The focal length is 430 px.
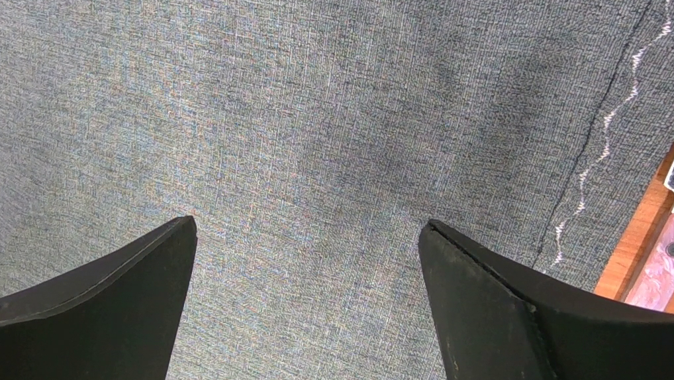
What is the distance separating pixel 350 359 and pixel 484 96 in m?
0.142

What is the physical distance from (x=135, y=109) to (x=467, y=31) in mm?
161

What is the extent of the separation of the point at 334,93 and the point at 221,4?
0.065 meters

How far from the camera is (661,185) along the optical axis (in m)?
0.164

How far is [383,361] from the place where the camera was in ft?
0.707

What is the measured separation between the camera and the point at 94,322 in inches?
3.12

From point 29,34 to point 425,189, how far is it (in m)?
0.222

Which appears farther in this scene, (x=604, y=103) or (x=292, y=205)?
(x=292, y=205)

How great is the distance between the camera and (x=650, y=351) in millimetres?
52

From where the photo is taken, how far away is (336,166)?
7.53 inches

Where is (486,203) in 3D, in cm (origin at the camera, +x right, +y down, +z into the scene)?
(6.2, 0.6, 18.1)

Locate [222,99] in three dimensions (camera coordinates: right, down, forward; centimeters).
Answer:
(-5.4, -4.2, 19.6)

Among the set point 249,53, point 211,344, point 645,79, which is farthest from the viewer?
point 211,344

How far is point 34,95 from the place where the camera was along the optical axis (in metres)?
0.226

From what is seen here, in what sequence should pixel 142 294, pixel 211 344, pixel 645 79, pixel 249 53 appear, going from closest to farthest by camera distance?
pixel 142 294, pixel 645 79, pixel 249 53, pixel 211 344

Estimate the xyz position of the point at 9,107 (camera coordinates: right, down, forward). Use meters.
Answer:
(-0.191, -0.048, 0.233)

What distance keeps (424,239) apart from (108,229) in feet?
0.610

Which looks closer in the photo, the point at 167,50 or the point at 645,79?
the point at 645,79

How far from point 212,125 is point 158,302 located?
0.109 m

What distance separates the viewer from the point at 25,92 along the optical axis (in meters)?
0.227

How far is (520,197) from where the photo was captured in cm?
17.7

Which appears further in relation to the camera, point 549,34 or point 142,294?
point 549,34

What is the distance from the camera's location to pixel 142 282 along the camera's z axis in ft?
0.332
